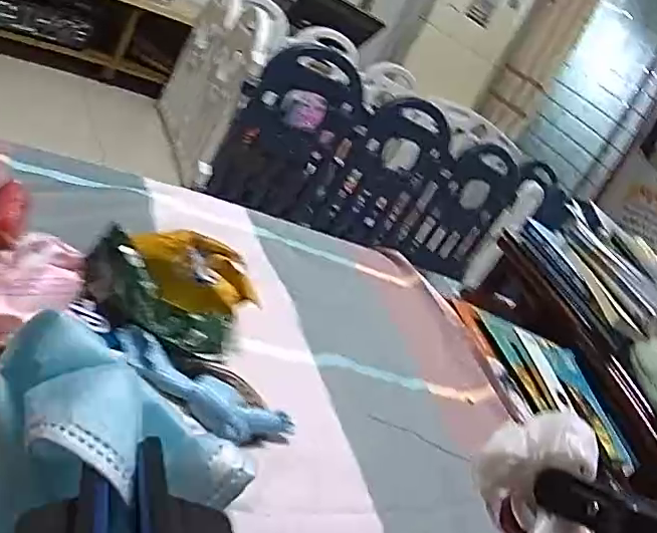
point (453, 267) distance from lens (m): 2.4
far object point (563, 528) vs point (13, 86): point (13, 86)
Distance (point (13, 86), point (453, 267)) (m): 1.8
point (23, 243) z distance from camera (m): 0.4
